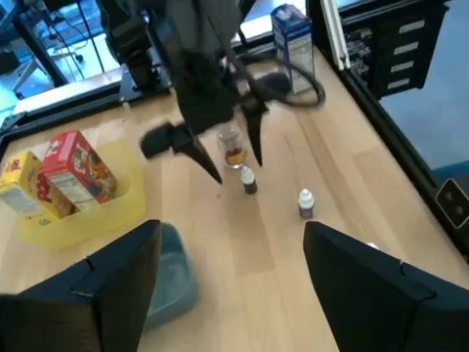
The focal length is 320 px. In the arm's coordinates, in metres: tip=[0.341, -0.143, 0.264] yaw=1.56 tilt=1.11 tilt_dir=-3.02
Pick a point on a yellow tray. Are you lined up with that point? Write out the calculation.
Yellow tray: at (117, 215)
Spot straight below the gripper: below the image
Gap right in the image ≈ -0.200 m
Gap up in the image ≈ 0.210 m
Image right, in the arm's axes = (cos(yaw), sin(yaw)) = (cos(1.56), sin(1.56)) = (0.011, 1.000)
Image up, in the arm's axes = (-sin(yaw), cos(yaw)) = (-1.000, 0.011)
Move = gap right · image right + gap up · image up = -0.200 · (0.011, 1.000) + 0.210 · (-1.000, 0.011) = (-0.212, -0.198) m
Goal = tip + move = (0.341, -0.143) + (-0.212, -0.198) = (0.129, -0.341) m
Length of the move = √((-0.212)² + (-0.198)²) = 0.290 m
Lined up (within 0.02 m)? 0.290 ≥ 0.02, so no
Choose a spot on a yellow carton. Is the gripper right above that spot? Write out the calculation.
Yellow carton: at (24, 190)
Spot straight below the gripper: below the image
Gap right in the image ≈ -0.302 m
Gap up in the image ≈ 0.217 m
Image right, in the arm's axes = (cos(yaw), sin(yaw)) = (cos(1.56), sin(1.56)) = (0.011, 1.000)
Image up, in the arm's axes = (-sin(yaw), cos(yaw)) = (-1.000, 0.011)
Move = gap right · image right + gap up · image up = -0.302 · (0.011, 1.000) + 0.217 · (-1.000, 0.011) = (-0.220, -0.300) m
Goal = tip + move = (0.341, -0.143) + (-0.220, -0.300) = (0.121, -0.443) m
Length of the move = √((-0.220)² + (-0.300)²) = 0.372 m
Lined up (within 0.02 m)? 0.372 ≥ 0.02, so no
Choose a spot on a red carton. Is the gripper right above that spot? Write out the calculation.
Red carton: at (74, 169)
Spot straight below the gripper: below the image
Gap right in the image ≈ -0.235 m
Gap up in the image ≈ 0.240 m
Image right, in the arm's axes = (cos(yaw), sin(yaw)) = (cos(1.56), sin(1.56)) = (0.011, 1.000)
Image up, in the arm's axes = (-sin(yaw), cos(yaw)) = (-1.000, 0.011)
Move = gap right · image right + gap up · image up = -0.235 · (0.011, 1.000) + 0.240 · (-1.000, 0.011) = (-0.243, -0.232) m
Goal = tip + move = (0.341, -0.143) + (-0.243, -0.232) = (0.098, -0.375) m
Length of the move = √((-0.243)² + (-0.232)²) = 0.336 m
Lined up (within 0.02 m)? 0.336 ≥ 0.02, so no
